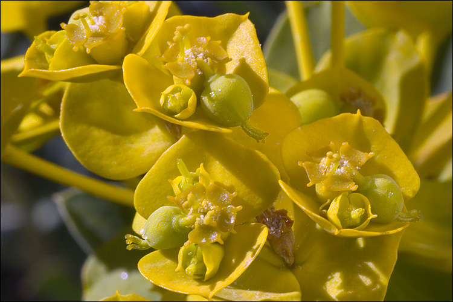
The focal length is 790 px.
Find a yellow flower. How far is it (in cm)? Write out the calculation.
Pixel: (203, 213)
Edges: (170, 289), (233, 142)
Size in pixels = √((233 - 170)² + (289 - 142)²) = 160 px
Actual size ≈ 1.2 cm
Distance from the camera = focal length × actual size / size in pixels = 790 × 1.2 / 160 = 5.9 cm
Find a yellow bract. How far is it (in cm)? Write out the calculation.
Pixel: (194, 62)
Edges: (125, 84), (258, 44)
Size in pixels = √((258 - 125)² + (84 - 44)²) = 139 px
Actual size ≈ 1.1 cm
Distance from the camera = focal length × actual size / size in pixels = 790 × 1.1 / 139 = 6.3 cm
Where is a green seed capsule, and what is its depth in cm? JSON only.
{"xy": [230, 103], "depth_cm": 5.6}
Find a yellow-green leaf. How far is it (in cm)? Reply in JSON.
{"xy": [110, 130], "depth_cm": 6.6}
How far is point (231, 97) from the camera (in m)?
0.056
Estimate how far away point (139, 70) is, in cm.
6.0
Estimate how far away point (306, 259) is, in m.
0.063
